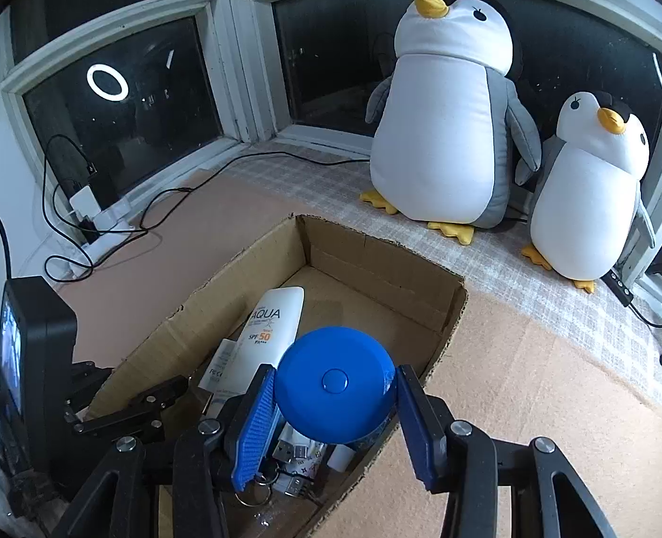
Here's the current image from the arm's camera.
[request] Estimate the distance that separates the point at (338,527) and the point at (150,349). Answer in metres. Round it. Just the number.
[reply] 0.19
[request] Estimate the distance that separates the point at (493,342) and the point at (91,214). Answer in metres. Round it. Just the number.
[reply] 0.58
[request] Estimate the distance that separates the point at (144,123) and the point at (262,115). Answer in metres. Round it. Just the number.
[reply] 0.25
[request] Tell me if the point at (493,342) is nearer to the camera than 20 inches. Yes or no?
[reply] Yes
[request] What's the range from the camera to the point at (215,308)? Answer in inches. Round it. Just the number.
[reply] 9
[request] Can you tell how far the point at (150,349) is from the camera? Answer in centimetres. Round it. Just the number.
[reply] 19
